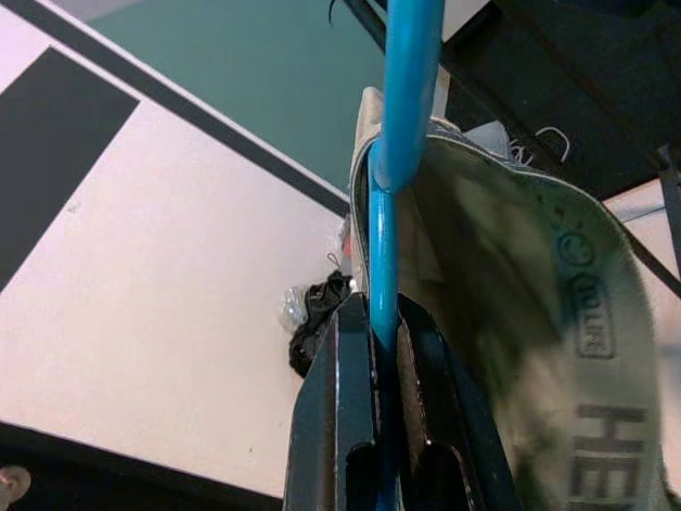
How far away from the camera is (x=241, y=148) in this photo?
122.0 cm

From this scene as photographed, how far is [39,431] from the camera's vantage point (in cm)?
78.4

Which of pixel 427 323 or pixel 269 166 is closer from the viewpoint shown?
pixel 427 323

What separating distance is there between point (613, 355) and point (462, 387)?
51mm

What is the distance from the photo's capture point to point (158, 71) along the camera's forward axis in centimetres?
116.4

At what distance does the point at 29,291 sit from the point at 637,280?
3.255ft

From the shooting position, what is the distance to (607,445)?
0.332 feet

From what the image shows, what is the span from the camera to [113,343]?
2.891 ft

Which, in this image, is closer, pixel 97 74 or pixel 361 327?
pixel 361 327

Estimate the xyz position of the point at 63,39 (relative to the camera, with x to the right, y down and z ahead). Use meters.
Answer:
(-0.666, -0.519, 1.040)

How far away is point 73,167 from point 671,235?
125.7 centimetres

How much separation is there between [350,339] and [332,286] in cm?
101.1

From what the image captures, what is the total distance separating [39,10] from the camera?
40.63 inches

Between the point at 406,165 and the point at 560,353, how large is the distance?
2.62 inches

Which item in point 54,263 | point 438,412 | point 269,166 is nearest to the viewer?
point 438,412

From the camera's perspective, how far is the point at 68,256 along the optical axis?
889 mm

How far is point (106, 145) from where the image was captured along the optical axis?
1010mm

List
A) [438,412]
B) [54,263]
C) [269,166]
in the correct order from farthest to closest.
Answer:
[269,166]
[54,263]
[438,412]

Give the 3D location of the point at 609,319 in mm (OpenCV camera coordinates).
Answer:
(63, 15, 102)

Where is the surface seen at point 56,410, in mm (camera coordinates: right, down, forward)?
(-521, 285, 804)

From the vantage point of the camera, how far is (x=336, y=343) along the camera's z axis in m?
0.080

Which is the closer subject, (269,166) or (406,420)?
(406,420)

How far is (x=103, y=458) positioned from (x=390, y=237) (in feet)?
3.106
